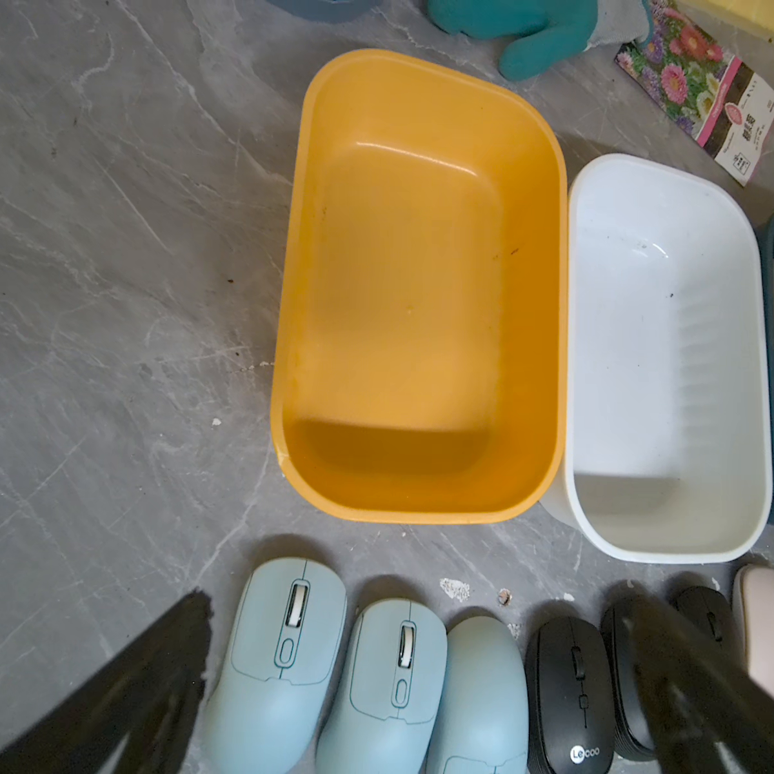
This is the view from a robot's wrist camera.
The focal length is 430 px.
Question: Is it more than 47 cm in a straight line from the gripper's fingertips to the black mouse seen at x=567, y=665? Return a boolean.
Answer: false

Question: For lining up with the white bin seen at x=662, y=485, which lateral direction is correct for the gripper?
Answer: right

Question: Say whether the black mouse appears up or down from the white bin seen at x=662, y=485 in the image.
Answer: down

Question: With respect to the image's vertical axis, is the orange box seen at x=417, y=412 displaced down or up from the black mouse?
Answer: up

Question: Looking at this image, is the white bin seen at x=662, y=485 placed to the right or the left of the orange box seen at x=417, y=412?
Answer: right

